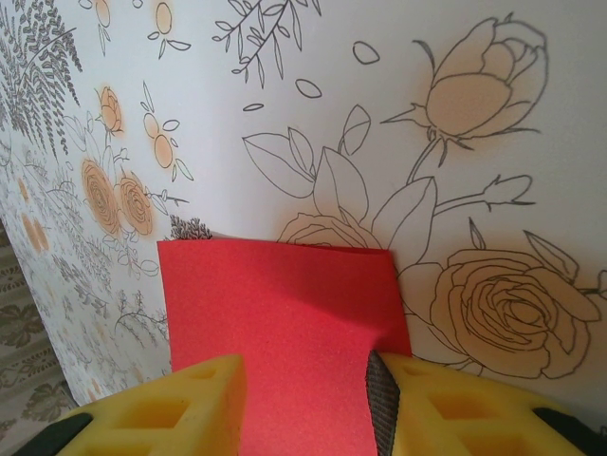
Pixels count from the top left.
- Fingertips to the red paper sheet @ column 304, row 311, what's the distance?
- roughly 0.6 inches
